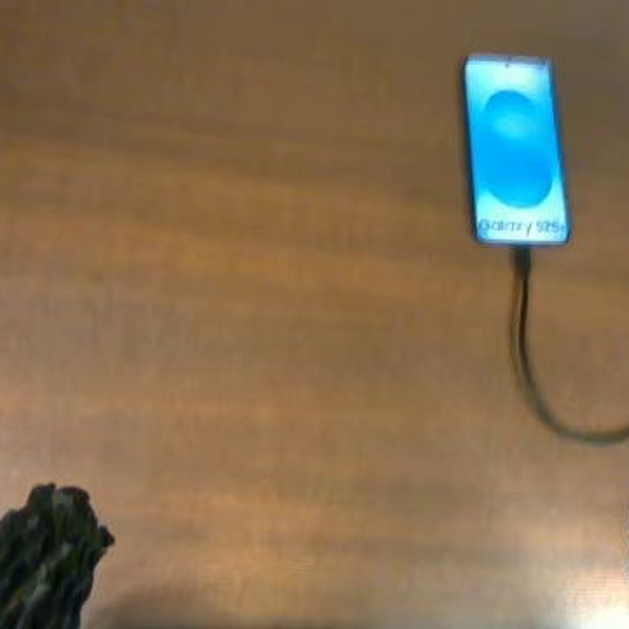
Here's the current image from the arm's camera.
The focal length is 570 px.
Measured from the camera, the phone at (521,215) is 43.1 cm away.
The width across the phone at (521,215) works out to 7.4 cm.
